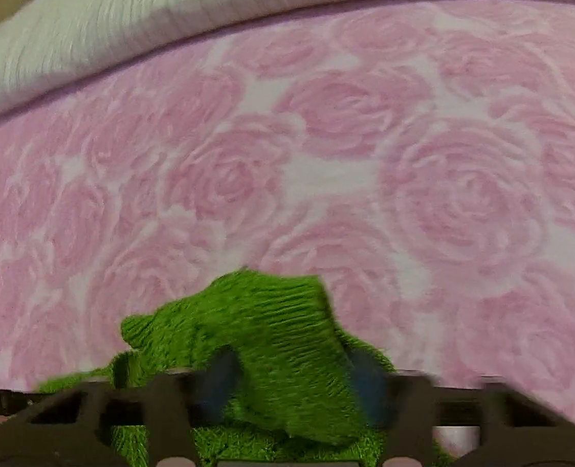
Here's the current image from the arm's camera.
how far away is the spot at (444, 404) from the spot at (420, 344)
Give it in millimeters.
Approximately 131 millimeters.
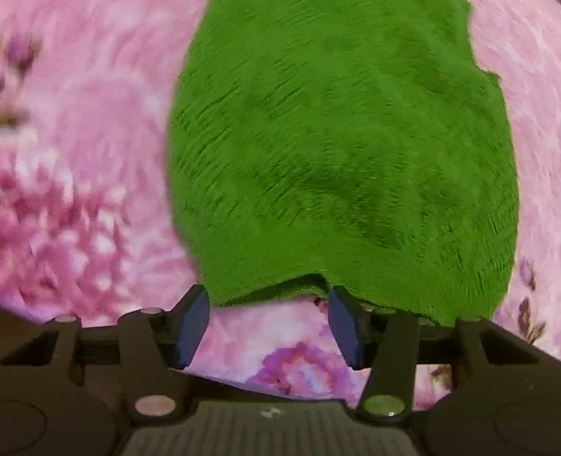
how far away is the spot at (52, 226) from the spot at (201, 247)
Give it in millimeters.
Approximately 119 millimeters.
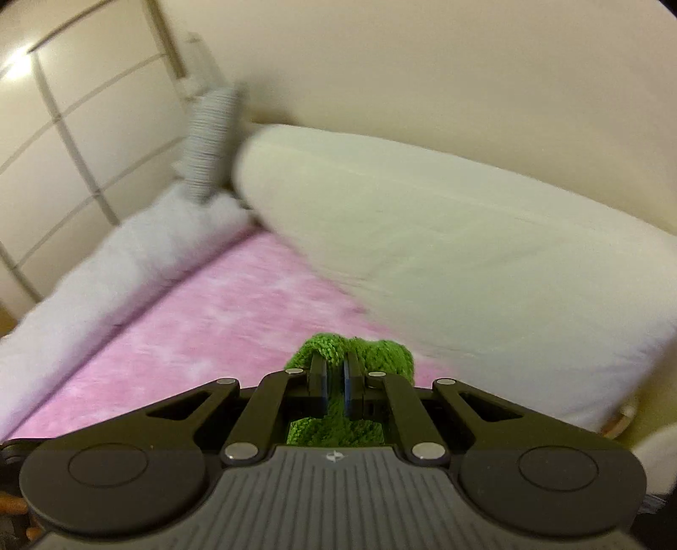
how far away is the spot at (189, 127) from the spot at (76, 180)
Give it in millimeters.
Approximately 1295 millimeters.
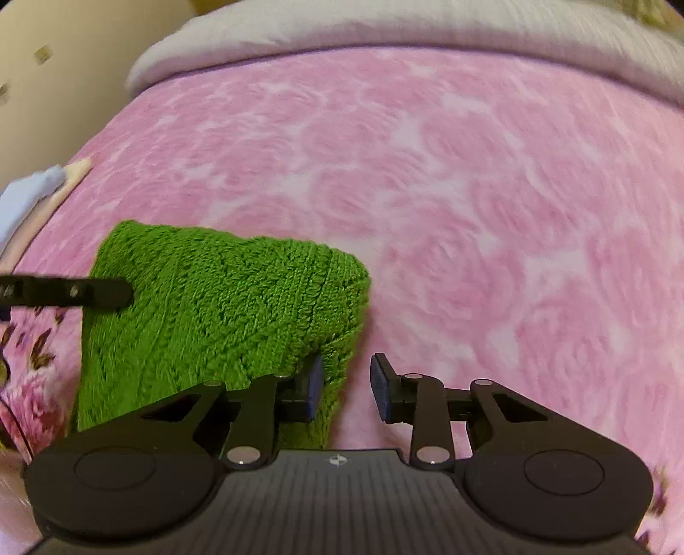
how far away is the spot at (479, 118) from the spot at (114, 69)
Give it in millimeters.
Approximately 2024 millimeters.
